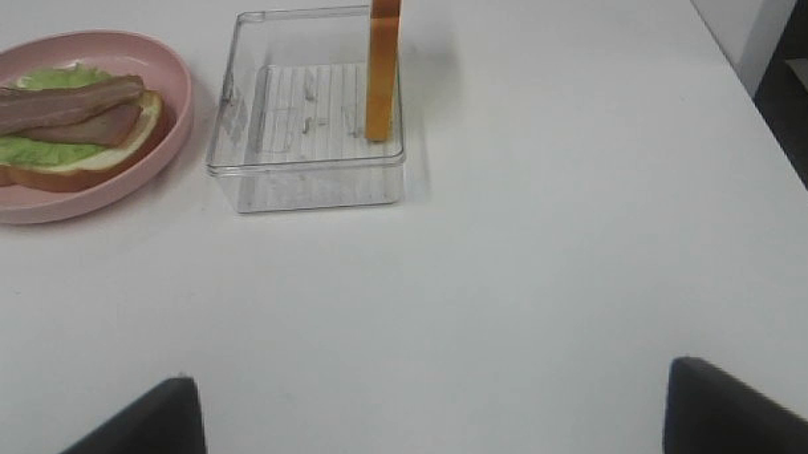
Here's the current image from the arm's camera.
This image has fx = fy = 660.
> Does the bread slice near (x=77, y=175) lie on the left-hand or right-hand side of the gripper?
left
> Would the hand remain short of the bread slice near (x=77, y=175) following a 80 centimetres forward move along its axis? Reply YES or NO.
NO
